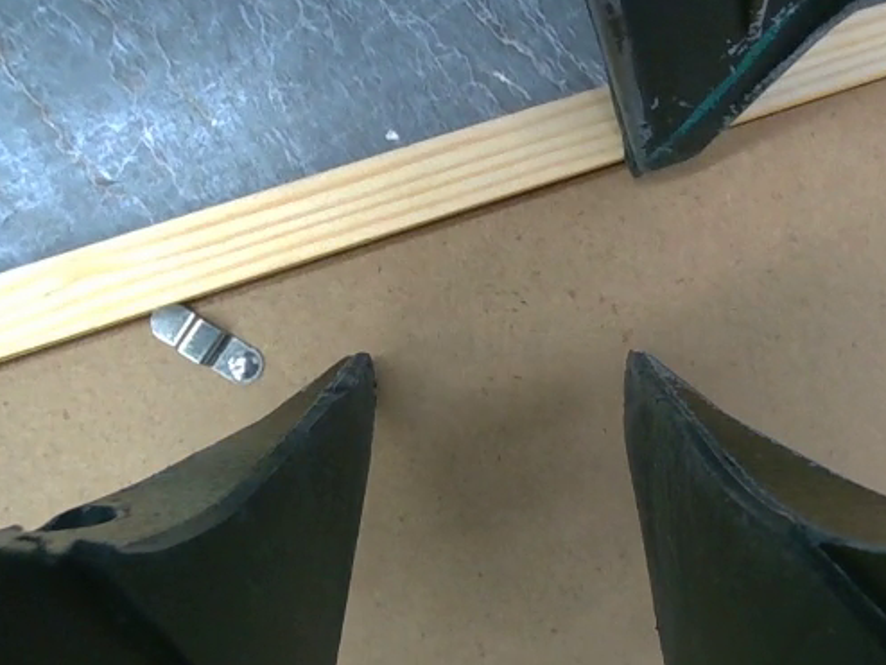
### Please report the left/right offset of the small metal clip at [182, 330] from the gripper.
left 6.1 centimetres

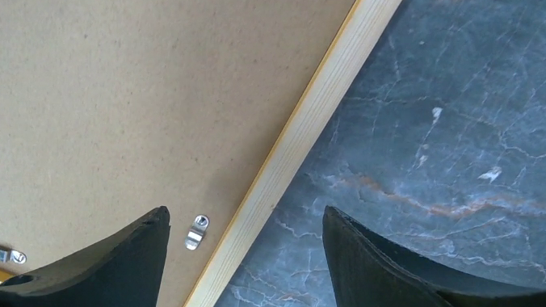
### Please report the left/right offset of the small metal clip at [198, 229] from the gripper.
left 2.7 centimetres

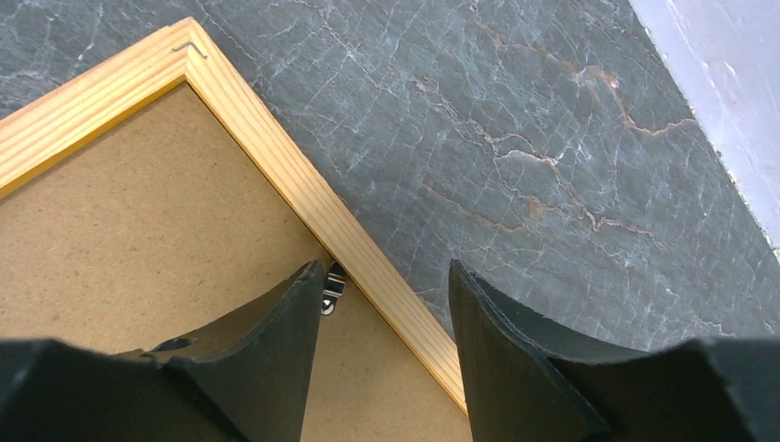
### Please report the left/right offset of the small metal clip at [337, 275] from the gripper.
left 1.9 centimetres

